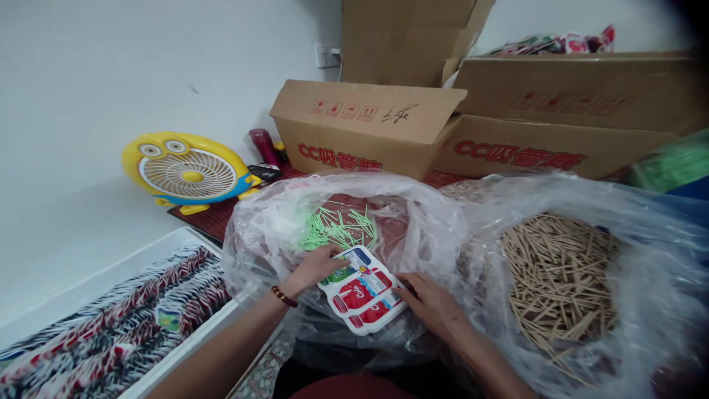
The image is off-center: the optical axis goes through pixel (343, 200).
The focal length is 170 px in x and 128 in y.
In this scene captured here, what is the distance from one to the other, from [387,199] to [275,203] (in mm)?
280

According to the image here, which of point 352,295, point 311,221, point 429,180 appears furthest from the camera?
point 429,180

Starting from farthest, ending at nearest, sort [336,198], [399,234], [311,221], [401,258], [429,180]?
[429,180], [336,198], [311,221], [399,234], [401,258]

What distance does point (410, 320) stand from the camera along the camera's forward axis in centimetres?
30.6

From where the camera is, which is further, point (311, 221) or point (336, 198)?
point (336, 198)

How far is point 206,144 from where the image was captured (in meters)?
0.419

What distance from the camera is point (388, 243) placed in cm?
43.3

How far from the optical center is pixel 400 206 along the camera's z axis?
46.5cm

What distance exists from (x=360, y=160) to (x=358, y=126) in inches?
4.23

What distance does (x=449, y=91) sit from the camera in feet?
1.066

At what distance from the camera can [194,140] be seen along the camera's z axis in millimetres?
398

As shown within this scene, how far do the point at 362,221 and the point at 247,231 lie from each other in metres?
0.288

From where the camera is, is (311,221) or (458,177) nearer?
(311,221)

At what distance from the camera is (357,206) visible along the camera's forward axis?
0.541 m

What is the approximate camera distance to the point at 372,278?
0.348 meters

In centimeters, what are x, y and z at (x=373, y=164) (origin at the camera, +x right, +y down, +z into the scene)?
(7.7, -12.4, 45.2)

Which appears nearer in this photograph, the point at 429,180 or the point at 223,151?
the point at 223,151

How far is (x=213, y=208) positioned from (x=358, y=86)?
2.019ft

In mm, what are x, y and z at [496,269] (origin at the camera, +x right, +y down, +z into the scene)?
(260, 154, 295)

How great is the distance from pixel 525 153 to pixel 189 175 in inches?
36.27

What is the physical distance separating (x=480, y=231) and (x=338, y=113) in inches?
18.42

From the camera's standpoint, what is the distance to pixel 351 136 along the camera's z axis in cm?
42.1

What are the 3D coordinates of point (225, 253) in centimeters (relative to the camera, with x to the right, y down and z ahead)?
(-27.8, 16.7, 41.0)
